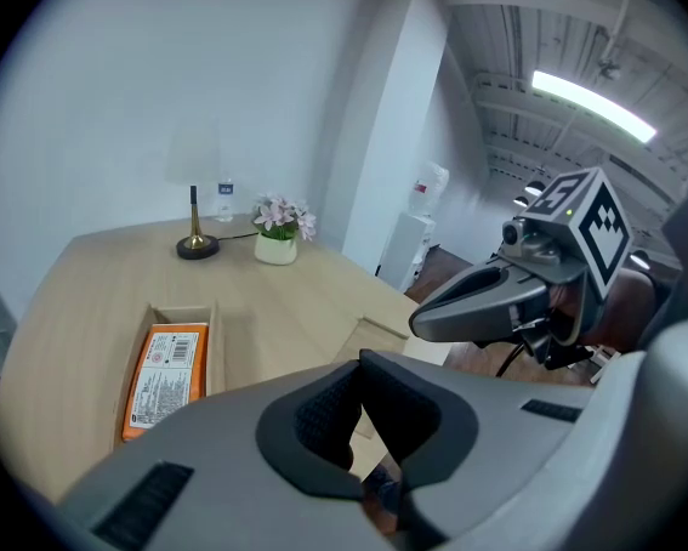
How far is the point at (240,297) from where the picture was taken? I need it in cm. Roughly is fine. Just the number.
38
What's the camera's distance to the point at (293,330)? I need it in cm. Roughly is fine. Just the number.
35
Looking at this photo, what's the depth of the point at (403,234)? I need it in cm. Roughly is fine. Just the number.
155
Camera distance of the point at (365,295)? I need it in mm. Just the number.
496
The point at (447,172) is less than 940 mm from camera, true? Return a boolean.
False
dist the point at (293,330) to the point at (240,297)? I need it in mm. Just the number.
146
